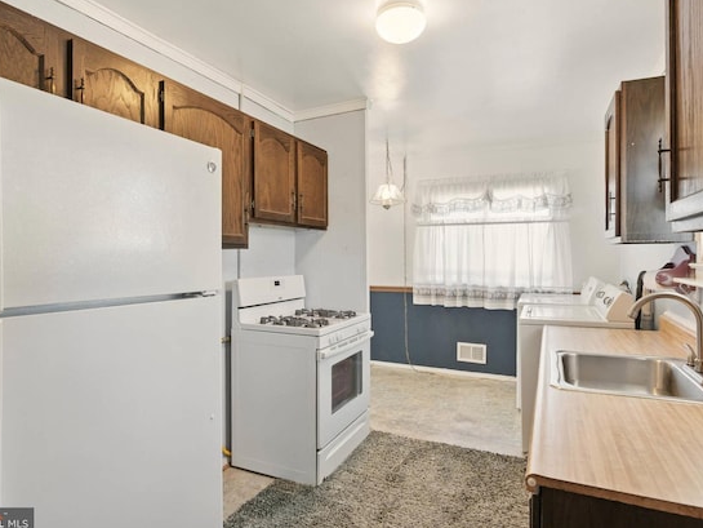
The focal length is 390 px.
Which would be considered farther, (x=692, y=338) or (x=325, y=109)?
(x=325, y=109)

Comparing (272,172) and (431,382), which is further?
(431,382)

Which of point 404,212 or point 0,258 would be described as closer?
point 0,258

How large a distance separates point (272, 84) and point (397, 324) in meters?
2.91

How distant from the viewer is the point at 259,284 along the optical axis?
2.60 meters

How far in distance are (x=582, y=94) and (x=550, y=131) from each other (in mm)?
798

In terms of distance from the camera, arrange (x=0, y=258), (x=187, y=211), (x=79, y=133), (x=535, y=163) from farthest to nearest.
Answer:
(x=535, y=163)
(x=187, y=211)
(x=79, y=133)
(x=0, y=258)

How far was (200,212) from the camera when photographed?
140 centimetres

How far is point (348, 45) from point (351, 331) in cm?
165

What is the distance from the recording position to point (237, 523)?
6.27 feet

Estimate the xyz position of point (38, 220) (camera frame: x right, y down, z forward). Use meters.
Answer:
(-0.73, -0.10, 0.93)

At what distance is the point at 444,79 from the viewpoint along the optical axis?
2494 millimetres

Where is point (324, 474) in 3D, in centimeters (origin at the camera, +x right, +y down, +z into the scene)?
(-15, 119, 224)

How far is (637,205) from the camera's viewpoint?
5.45 feet

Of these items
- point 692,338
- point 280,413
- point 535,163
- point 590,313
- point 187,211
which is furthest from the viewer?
point 535,163

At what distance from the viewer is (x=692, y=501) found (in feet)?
2.29

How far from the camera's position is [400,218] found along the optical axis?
4.59 metres

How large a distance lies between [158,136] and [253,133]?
3.76 feet

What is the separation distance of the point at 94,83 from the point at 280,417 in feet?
6.06

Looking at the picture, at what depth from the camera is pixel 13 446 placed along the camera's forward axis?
2.87 feet

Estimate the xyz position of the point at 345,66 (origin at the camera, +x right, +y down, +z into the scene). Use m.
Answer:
(-0.04, -1.18, 2.34)

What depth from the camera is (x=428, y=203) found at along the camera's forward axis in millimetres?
4349

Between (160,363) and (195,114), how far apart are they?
128cm
